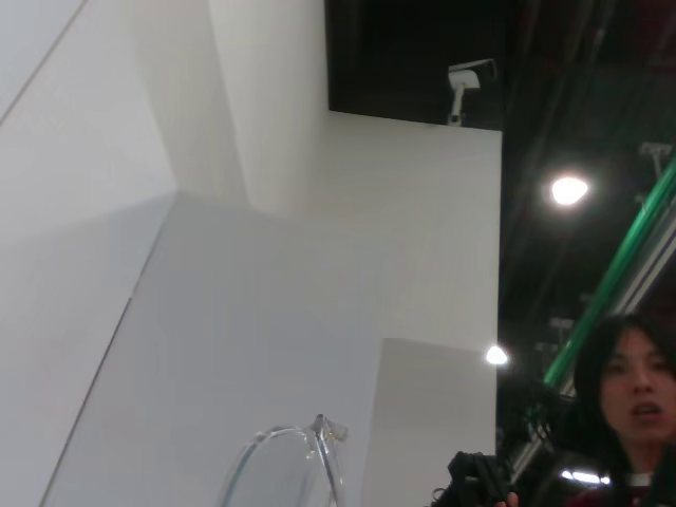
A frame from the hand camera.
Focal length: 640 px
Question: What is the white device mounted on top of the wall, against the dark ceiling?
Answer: A security camera.

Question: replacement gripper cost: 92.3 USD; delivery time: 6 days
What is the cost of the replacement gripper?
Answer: 92.3 USD.

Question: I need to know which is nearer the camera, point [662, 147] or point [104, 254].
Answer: Point [104, 254].

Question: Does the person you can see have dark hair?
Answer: Yes, dark hair.

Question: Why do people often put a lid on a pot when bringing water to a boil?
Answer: A lid traps heat and steam, so the water boils sooner.

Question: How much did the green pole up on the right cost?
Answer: I can't tell its cost from a photo.

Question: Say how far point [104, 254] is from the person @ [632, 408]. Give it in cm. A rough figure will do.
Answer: 87 centimeters.

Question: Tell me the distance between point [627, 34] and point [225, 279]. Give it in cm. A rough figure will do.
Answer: 270 centimeters.

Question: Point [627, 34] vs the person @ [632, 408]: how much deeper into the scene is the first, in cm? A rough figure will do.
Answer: 188 centimeters.

